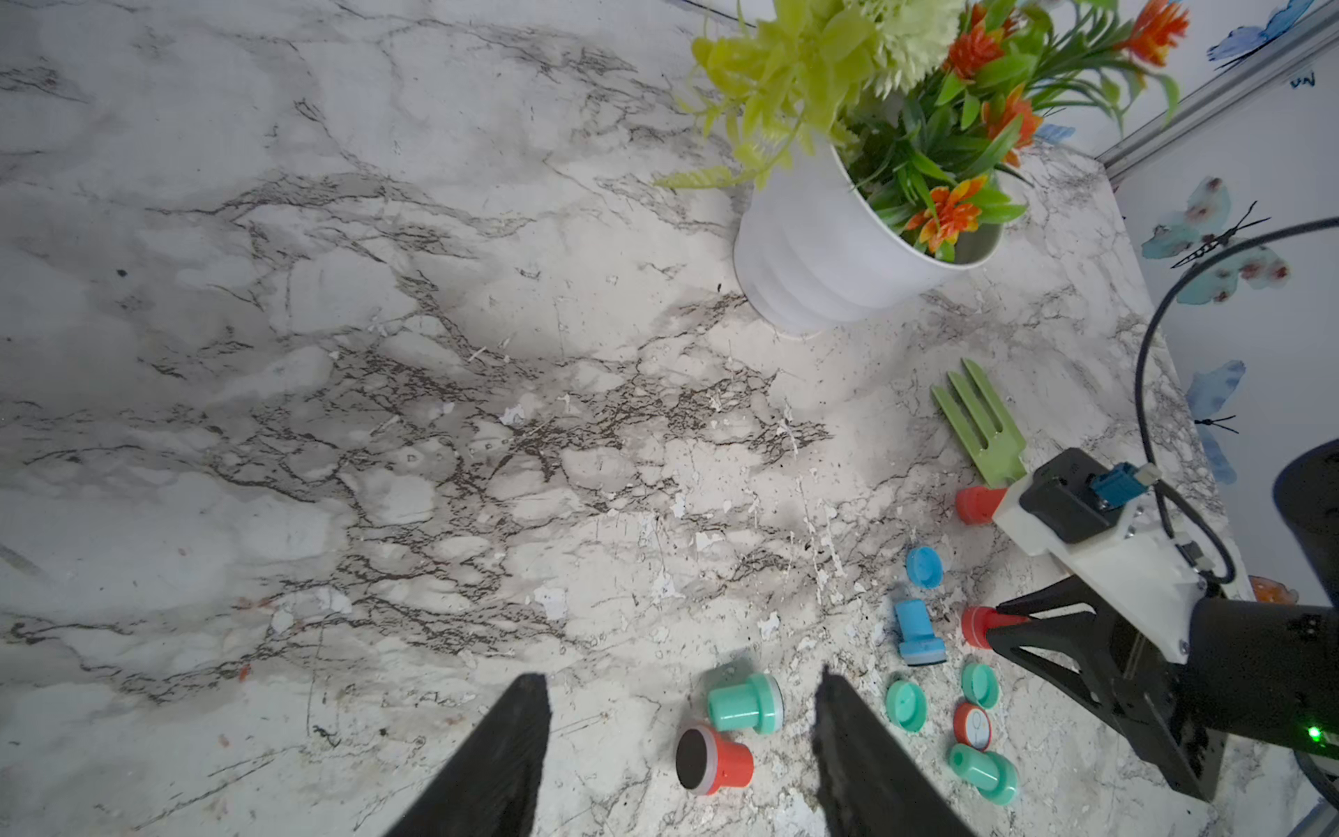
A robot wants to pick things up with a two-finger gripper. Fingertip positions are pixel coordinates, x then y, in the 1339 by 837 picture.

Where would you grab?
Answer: [[685, 817], [752, 642]]

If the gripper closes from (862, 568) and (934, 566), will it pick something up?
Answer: No

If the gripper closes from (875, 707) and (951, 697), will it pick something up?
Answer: No

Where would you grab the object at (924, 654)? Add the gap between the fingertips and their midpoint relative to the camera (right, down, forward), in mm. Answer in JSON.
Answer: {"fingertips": [[892, 568], [929, 688]], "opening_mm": 72, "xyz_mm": [152, 122, 305]}

